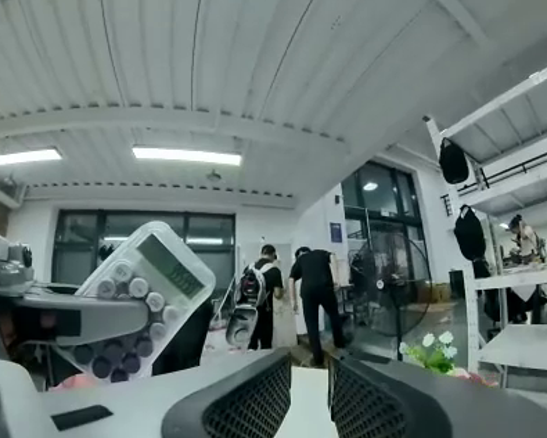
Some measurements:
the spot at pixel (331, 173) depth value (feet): 9.9
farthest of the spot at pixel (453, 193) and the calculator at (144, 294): spot at pixel (453, 193)
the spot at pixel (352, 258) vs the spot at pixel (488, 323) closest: spot at pixel (488, 323)
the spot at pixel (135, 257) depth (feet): 0.6
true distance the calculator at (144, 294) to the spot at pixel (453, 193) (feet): 4.1
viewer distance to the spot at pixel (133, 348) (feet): 0.5
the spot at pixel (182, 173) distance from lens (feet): 10.7
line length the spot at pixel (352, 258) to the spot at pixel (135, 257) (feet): 15.0
